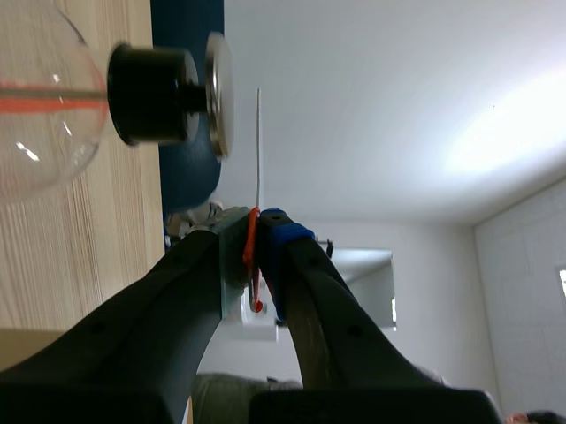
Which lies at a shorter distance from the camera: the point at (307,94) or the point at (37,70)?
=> the point at (37,70)
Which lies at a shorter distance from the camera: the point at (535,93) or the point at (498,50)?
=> the point at (498,50)
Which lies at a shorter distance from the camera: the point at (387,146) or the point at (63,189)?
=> the point at (63,189)
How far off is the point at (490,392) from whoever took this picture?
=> 2.24m
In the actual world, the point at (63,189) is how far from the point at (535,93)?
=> 1.51m
